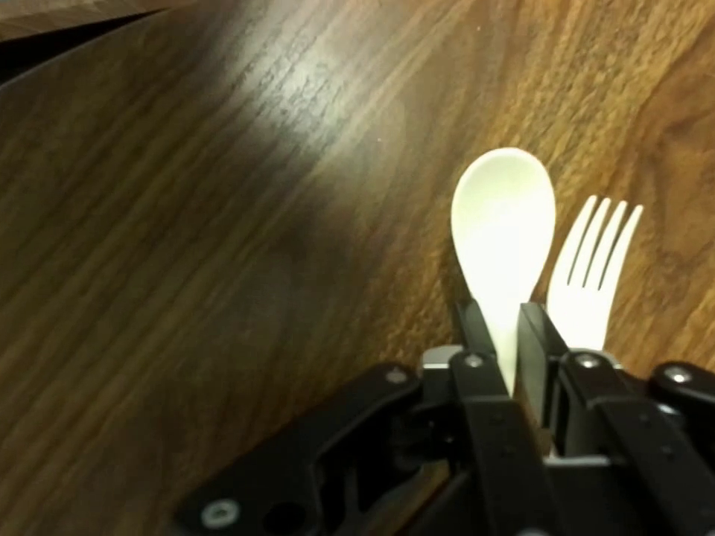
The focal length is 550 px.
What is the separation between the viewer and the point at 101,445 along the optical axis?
0.585 feet

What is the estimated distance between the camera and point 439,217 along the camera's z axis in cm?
19.4

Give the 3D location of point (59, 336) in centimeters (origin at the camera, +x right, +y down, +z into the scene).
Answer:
(-9.2, 2.2, 17.9)

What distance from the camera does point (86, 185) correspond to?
0.18 meters

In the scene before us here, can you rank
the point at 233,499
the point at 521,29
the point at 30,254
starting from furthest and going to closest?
the point at 521,29, the point at 30,254, the point at 233,499

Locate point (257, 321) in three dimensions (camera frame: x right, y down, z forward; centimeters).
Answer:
(-3.3, 1.8, 18.5)

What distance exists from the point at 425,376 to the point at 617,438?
48mm

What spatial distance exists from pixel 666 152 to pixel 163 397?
0.20m

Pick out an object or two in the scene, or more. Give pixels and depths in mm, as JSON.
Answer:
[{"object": "held spoon", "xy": [503, 215], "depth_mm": 182}, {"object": "fork", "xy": [580, 320], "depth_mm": 194}]

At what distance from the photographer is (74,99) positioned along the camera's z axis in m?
0.18

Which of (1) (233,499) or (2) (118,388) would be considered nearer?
(1) (233,499)

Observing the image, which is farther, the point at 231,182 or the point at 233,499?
the point at 231,182

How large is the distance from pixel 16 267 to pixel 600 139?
0.20m

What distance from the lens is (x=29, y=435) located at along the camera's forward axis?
17.7 centimetres

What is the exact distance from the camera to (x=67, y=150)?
0.596ft

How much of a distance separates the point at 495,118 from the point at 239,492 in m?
0.16

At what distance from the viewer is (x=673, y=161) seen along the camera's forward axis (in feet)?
0.67

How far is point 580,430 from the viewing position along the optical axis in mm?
110
